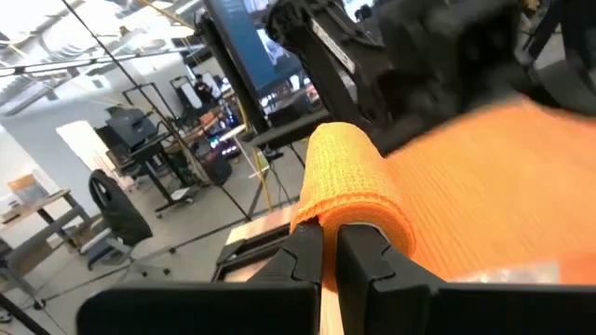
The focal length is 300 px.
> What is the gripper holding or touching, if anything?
It is holding a folded or rolled piece of orange cloth between its black fingers.
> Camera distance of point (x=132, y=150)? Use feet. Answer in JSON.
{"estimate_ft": 12.5}
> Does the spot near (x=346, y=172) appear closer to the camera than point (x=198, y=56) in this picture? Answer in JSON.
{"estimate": true}
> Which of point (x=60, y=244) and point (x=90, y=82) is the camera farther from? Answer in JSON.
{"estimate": "point (x=90, y=82)"}
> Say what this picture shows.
A black gripper holds a bunched orange cloth in a cluttered workspace that looks like a lab or office.
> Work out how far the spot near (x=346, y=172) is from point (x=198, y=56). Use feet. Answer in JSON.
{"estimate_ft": 18.2}
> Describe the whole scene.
Black gripper fingers pinch a piece of textured orange fabric, with more orange material and dark robot equipment close by on the right. Behind them is a tilted view of a bright room with desks, office chairs, cables and assorted equipment. The floor is grey and the walls are white.
